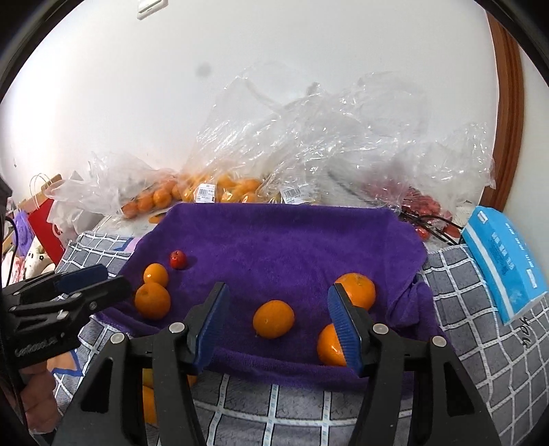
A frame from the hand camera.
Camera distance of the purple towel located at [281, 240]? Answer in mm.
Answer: The depth is 275 millimeters.
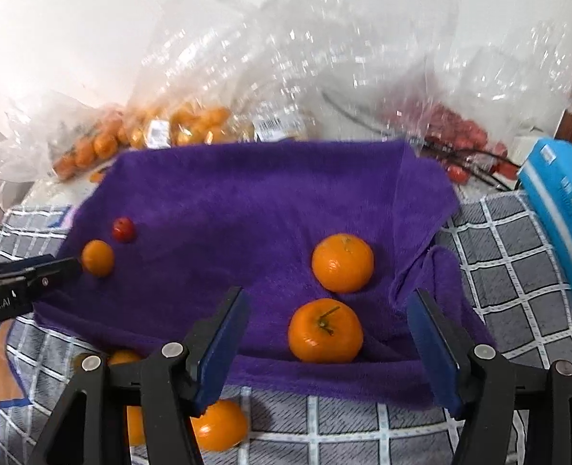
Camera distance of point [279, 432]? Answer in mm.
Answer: The depth is 151 millimeters.
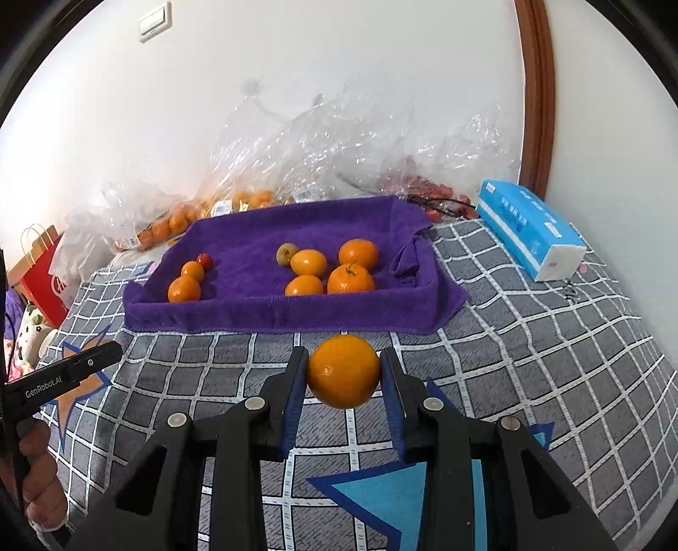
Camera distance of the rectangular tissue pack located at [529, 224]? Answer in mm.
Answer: The depth is 235 millimeters.
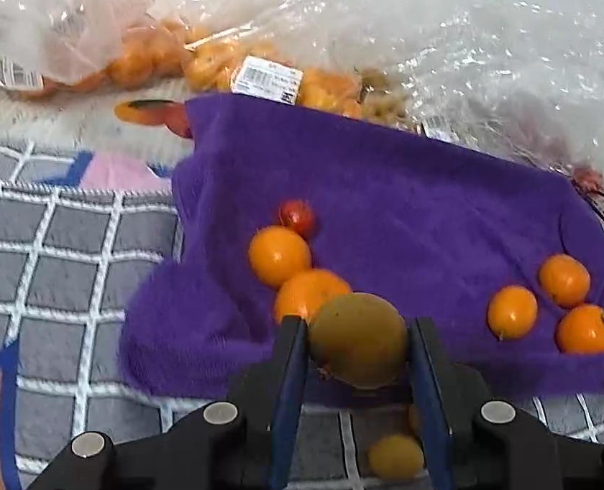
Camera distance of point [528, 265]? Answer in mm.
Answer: The depth is 316 millimeters.
